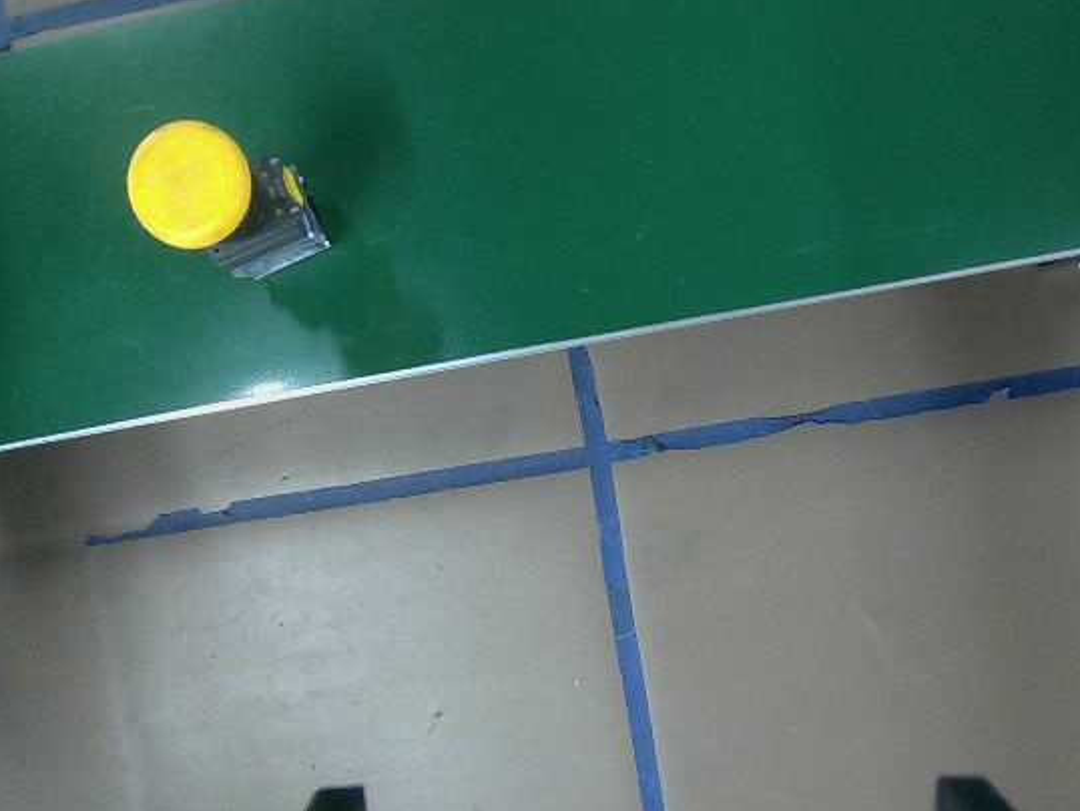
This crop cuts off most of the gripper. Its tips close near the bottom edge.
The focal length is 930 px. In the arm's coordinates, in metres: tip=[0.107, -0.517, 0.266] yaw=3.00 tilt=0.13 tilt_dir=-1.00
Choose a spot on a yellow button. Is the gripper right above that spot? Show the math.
Yellow button: at (191, 173)
Where the gripper would land: (654, 581)
Gap right in the image ≈ -0.138 m
Gap up in the image ≈ 0.149 m
Image right, in the arm's axes = (cos(yaw), sin(yaw)) = (cos(3.00), sin(3.00)) = (-0.990, 0.141)
Image up, in the arm's axes = (-sin(yaw), cos(yaw)) = (-0.141, -0.990)
Move = gap right * image right + gap up * image up = -0.138 * (-0.990, 0.141) + 0.149 * (-0.141, -0.990) = (0.116, -0.167) m
Target = tip + move = (0.107, -0.517) + (0.116, -0.167) = (0.223, -0.684) m
Length of the move = sqrt(0.116^2 + (-0.167)^2) = 0.203 m
Lined up (within 0.02 m)? 0.203 >= 0.02, so no
